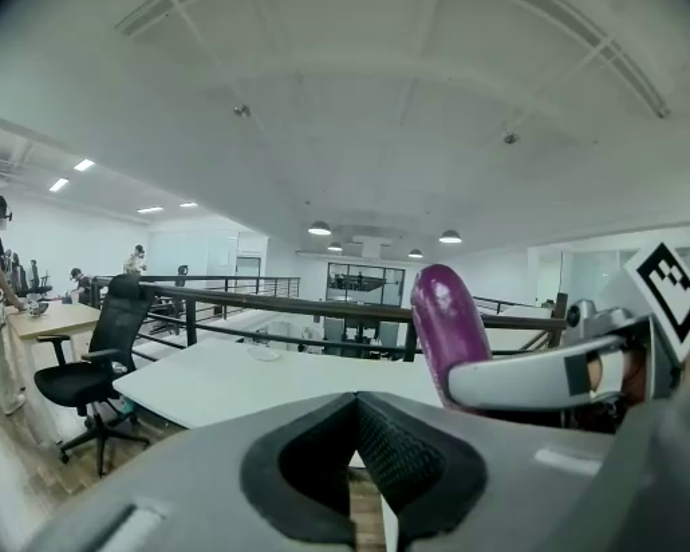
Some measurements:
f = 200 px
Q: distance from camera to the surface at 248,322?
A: Relative to the camera, the surface at 248,322 sits at a depth of 4199 millimetres.
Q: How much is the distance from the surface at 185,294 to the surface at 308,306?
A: The 3D distance between the surface at 185,294 and the surface at 308,306 comes to 817 millimetres.
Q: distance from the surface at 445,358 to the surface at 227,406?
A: Between the surface at 445,358 and the surface at 227,406, the distance is 639 millimetres.
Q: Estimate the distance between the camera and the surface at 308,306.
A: From the look of it, the surface at 308,306 is 1053 millimetres from the camera.
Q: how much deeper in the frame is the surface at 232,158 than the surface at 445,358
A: The surface at 232,158 is farther from the camera than the surface at 445,358 by 2773 millimetres.
